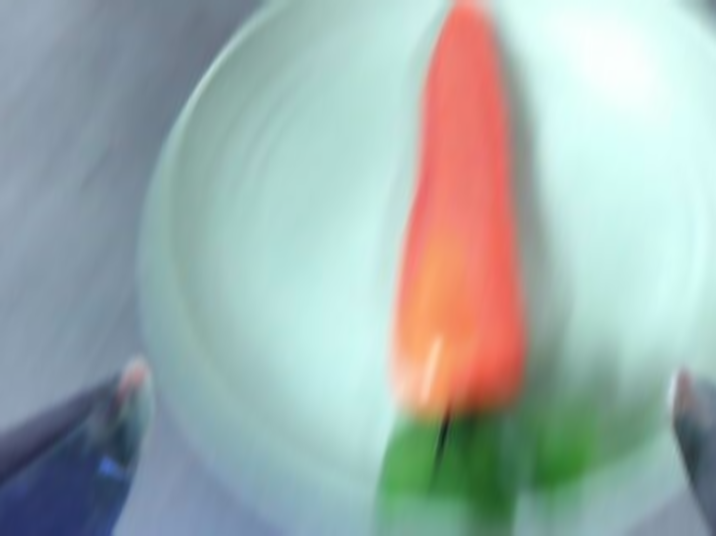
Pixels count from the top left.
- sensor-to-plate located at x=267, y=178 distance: 11 inches
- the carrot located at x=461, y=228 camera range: 9 inches
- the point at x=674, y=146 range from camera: 9 inches
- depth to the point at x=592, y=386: 9 inches
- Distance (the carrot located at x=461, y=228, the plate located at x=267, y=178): 4 inches
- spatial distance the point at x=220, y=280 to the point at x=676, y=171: 6 inches
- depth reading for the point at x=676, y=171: 9 inches
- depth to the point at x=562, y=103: 10 inches
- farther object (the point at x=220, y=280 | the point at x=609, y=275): The point at x=220, y=280
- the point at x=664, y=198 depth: 9 inches
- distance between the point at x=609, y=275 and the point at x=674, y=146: 2 inches
